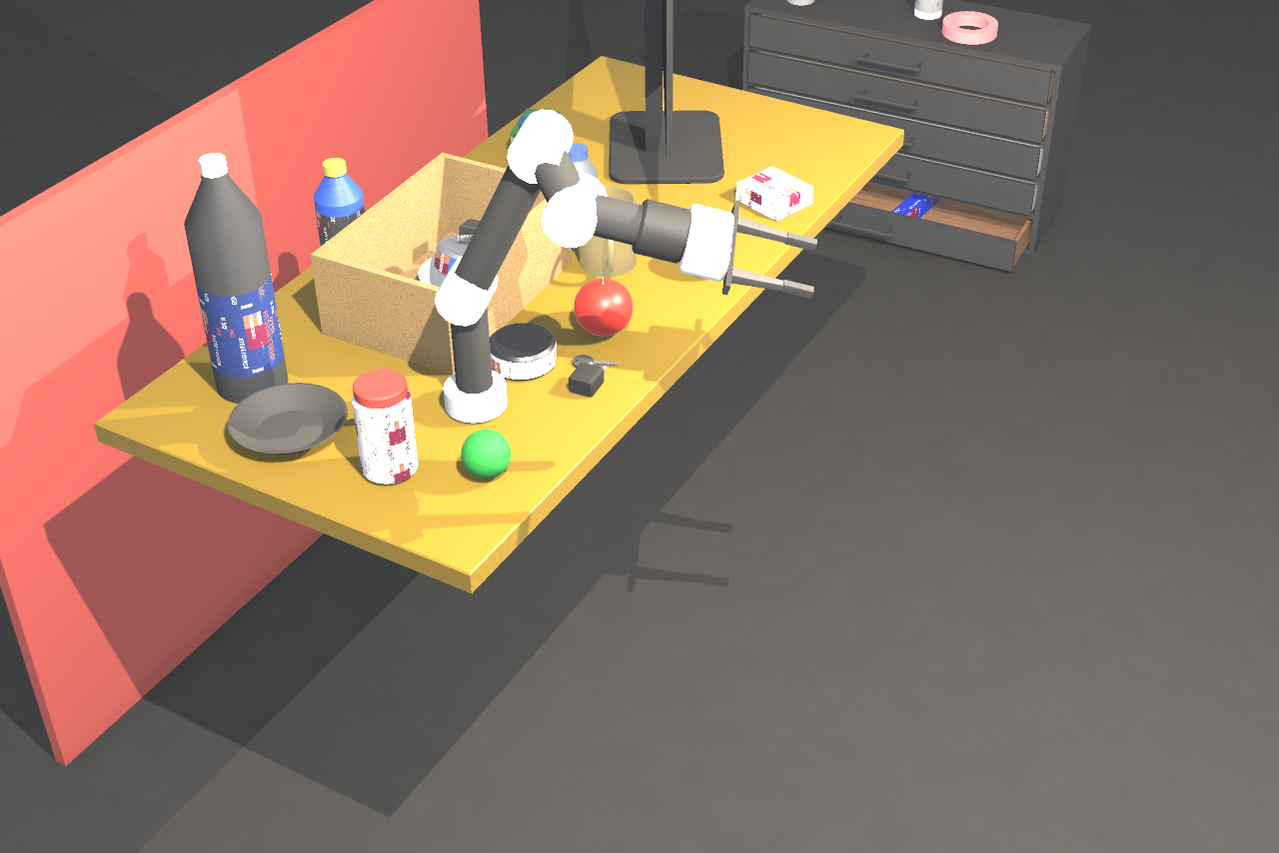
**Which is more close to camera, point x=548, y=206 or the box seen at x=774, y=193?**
point x=548, y=206

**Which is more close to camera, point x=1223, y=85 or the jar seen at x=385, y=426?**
jar seen at x=385, y=426

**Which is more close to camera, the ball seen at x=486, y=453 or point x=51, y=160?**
ball seen at x=486, y=453

